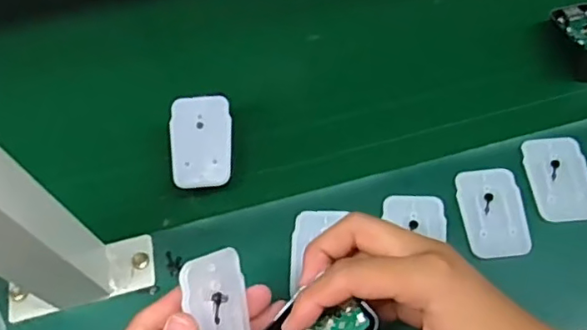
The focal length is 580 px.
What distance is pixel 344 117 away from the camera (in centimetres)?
47.8

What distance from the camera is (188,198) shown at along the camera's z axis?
45.9cm

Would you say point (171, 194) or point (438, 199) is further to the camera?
point (171, 194)

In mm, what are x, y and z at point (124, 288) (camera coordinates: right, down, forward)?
(-115, 85, 413)

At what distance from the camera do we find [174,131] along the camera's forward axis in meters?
0.44

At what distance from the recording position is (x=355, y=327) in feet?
1.02

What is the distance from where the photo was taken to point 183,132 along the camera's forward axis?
44.3cm

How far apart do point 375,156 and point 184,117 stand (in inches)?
5.87

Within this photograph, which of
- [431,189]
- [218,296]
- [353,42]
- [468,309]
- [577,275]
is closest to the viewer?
[468,309]

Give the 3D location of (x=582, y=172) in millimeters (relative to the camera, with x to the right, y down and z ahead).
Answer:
(216, 5, 414)

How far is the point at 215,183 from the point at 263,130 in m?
0.07

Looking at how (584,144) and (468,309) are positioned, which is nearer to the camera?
(468,309)

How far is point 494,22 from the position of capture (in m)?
0.51

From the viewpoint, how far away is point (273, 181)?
0.46m

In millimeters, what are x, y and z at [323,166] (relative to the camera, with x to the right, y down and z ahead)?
(24, 1, 455)

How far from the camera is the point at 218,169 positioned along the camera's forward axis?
1.432 ft

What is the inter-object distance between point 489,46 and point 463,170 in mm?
138

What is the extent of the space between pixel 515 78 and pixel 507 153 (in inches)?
3.23

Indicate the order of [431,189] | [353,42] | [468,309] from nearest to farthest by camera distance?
[468,309]
[431,189]
[353,42]

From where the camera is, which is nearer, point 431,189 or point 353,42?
point 431,189

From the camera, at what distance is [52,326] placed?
410mm

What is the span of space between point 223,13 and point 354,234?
0.31 meters

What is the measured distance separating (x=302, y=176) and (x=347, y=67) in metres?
0.11
